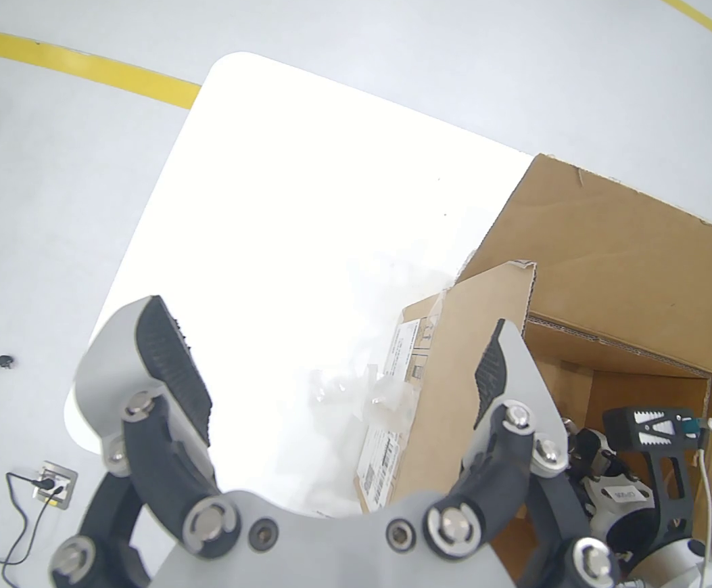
Can you tell how far the counter located at [294, 216] is from the camera (mm)?
Answer: 449 millimetres
Find the depth of the spot at pixel [41, 415]. Answer in mm.
Answer: 873 millimetres
How far off is the spot at pixel [618, 139] from whoever took this picture (mm)?
Answer: 1372 millimetres
Estimate the distance between the camera and the spot at pixel [502, 50]. Answer in mm.
Answer: 1375 millimetres
Can you measure the spot at pixel [629, 57] to the counter located at [294, 216] (mm)?
Answer: 2018 millimetres
Looking at this photo, what's the depth of the spot at pixel [629, 57] (mm)?
Answer: 1510 millimetres
So how far is the spot at pixel [618, 139] from the spot at pixel [115, 114] (mm)?
Answer: 1978 millimetres
Which of the spot at pixel [642, 245] or the spot at pixel [115, 114] is the shorter distance from the camera?
Answer: The spot at pixel [642, 245]
